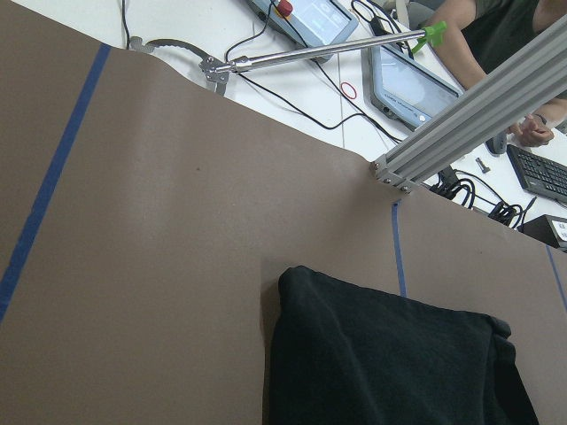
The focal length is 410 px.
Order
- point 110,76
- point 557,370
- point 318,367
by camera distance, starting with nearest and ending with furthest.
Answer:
point 318,367 < point 110,76 < point 557,370

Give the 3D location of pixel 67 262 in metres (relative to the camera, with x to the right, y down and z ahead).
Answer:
(-0.168, 0.037, 0.320)

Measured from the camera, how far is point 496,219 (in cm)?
81.9

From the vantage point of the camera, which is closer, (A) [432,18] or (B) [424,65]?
(B) [424,65]

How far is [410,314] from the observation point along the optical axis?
48.8 centimetres

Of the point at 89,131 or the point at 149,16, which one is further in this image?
the point at 149,16

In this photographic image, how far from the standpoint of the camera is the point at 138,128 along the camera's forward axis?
1.337 ft

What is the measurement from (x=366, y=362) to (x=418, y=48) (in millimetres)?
909

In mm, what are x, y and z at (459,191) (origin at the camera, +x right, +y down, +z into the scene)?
(356, -47, 836)

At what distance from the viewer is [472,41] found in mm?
1269

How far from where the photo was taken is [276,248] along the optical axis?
17.11 inches

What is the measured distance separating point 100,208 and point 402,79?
794 mm

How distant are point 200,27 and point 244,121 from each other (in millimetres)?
306

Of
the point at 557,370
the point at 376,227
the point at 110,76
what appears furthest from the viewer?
the point at 557,370

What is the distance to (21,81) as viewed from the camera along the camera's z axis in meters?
0.365

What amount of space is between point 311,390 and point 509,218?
648mm

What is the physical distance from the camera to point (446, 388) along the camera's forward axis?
46.3 cm

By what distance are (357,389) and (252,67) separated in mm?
509

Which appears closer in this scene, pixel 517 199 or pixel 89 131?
pixel 89 131

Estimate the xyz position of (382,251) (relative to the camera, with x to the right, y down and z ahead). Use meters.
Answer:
(0.124, 0.047, 0.519)

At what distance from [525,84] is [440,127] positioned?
0.320 feet

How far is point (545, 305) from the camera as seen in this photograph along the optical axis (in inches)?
26.42

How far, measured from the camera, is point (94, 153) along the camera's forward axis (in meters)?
0.371
